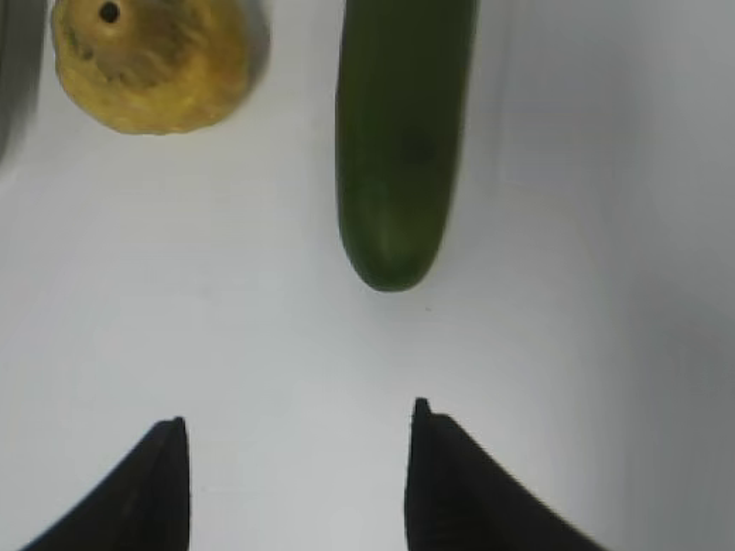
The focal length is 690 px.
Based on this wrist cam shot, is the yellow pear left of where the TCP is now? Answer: yes
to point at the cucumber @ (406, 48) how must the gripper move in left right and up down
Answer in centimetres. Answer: right 4.1 cm / up 5.7 cm
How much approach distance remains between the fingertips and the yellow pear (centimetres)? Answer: 15.0 cm
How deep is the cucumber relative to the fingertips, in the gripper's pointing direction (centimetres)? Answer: 15.5 cm
